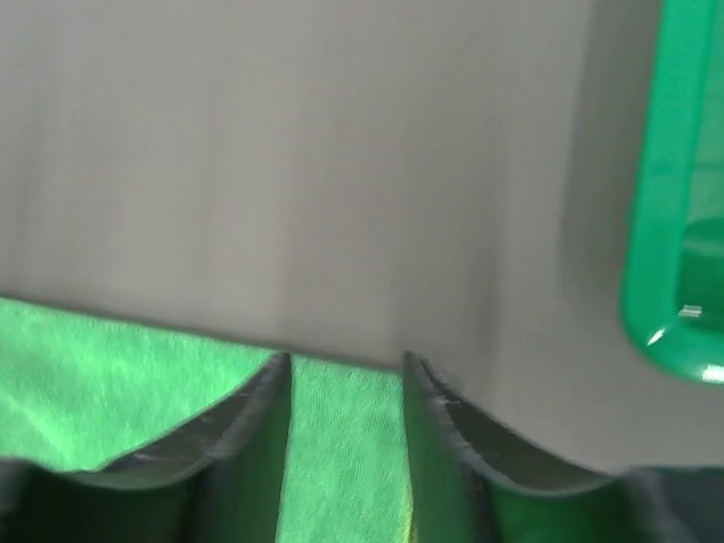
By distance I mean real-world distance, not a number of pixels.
I'm wondering how far the spot at (478, 171) is from the spot at (306, 28).
Answer:
11 cm
Please estimate how far the spot at (529, 207) lies from the spot at (118, 446).
Answer:
21 cm
The spot at (15, 264) from the spot at (280, 361), distance?
Answer:
22 cm
Say the depth of the spot at (306, 28).
Answer:
24 cm
From the camera, how far is the spot at (478, 171)?
Answer:
21 cm
How far does the camera sit from the spot at (376, 240)?
Answer:
22 cm
